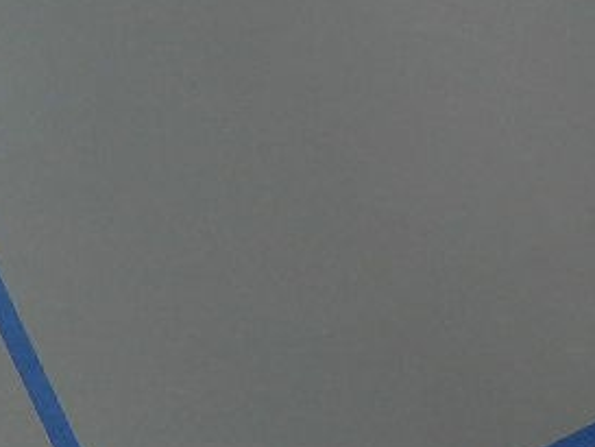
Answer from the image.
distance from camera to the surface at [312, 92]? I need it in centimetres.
42.4
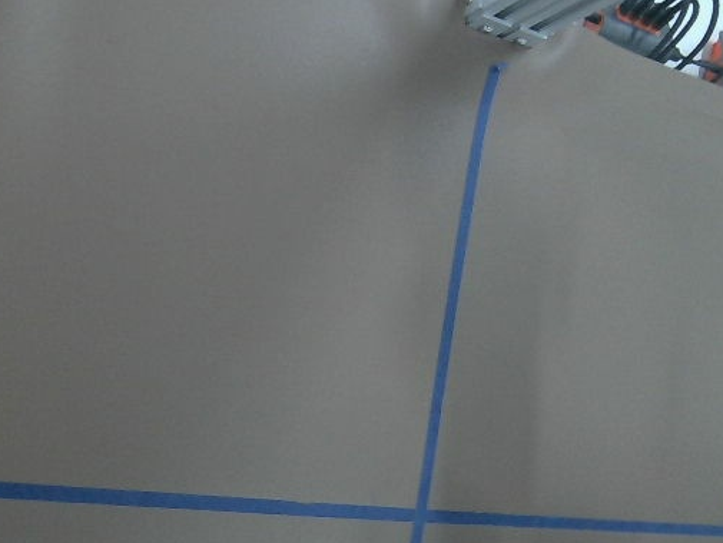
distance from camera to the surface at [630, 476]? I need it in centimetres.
58.7
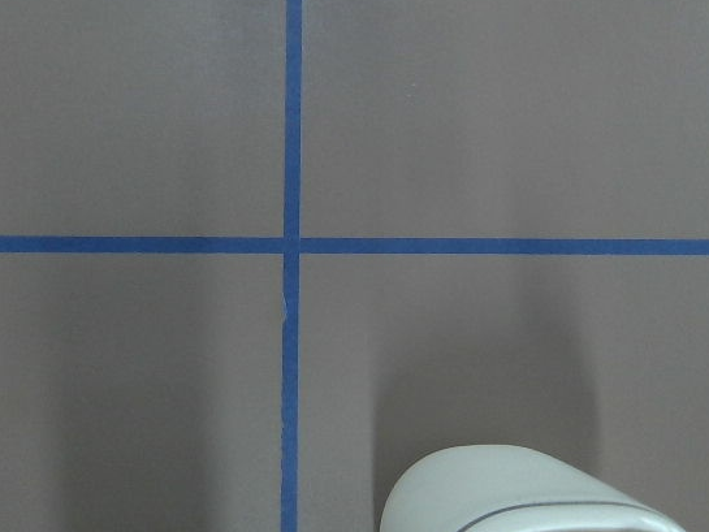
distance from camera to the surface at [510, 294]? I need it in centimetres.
38.8
